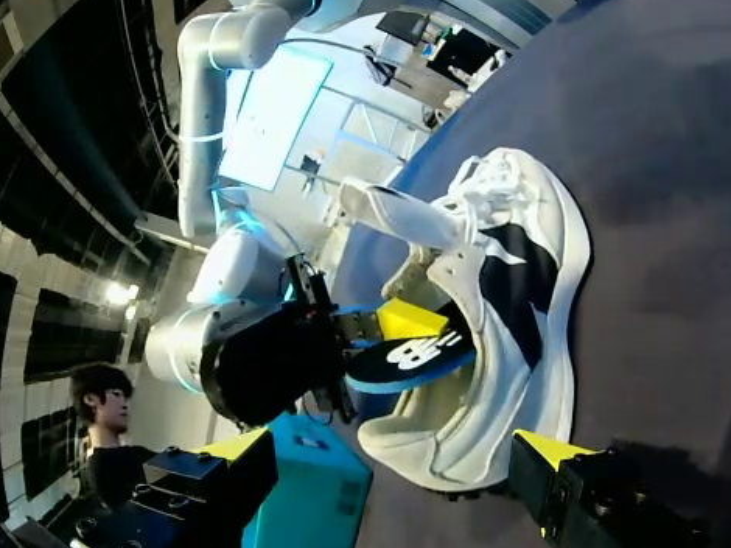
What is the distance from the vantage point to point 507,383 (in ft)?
0.517

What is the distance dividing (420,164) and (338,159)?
11.529ft

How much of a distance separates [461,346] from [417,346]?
0.082ft

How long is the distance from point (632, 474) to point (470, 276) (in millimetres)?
143

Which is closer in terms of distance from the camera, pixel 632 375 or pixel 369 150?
pixel 632 375

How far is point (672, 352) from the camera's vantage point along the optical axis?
0.371 feet

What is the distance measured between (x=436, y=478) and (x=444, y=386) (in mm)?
52

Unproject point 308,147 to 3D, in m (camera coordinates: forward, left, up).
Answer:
(3.901, 0.729, 1.604)

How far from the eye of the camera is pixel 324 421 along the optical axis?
25.70 inches

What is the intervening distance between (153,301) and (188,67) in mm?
7322

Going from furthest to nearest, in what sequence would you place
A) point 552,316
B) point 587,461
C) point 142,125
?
point 142,125 > point 552,316 > point 587,461

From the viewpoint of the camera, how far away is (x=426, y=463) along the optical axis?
0.148 metres

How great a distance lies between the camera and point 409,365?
6.13 inches

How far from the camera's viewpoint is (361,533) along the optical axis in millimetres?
340

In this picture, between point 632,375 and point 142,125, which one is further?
point 142,125

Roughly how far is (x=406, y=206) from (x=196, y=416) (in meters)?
7.632

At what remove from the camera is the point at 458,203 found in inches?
8.58

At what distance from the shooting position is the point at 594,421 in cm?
14.5

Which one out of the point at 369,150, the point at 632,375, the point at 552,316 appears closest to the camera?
the point at 632,375

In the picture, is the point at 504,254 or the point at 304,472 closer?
the point at 504,254

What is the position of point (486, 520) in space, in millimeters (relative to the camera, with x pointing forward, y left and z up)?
(184, -88, -184)

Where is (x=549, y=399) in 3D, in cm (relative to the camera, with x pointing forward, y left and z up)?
(16.5, -11.0, -7.3)

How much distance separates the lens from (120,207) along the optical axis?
5033 millimetres
